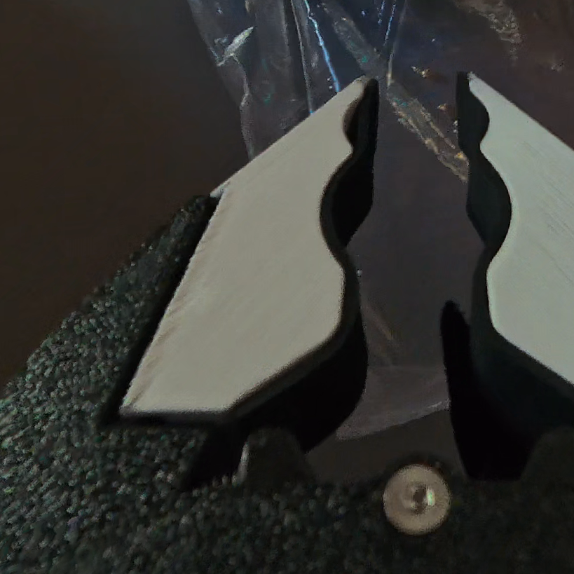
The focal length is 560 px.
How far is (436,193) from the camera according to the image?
0.163 m

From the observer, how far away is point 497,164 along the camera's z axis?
93mm

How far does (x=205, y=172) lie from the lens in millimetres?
189

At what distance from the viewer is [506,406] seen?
0.075 m

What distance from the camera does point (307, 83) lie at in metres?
0.174

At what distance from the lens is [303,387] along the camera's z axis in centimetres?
7.4

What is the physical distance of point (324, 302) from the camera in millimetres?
79

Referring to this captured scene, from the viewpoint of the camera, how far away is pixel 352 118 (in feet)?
0.361

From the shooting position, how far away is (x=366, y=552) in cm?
5.5
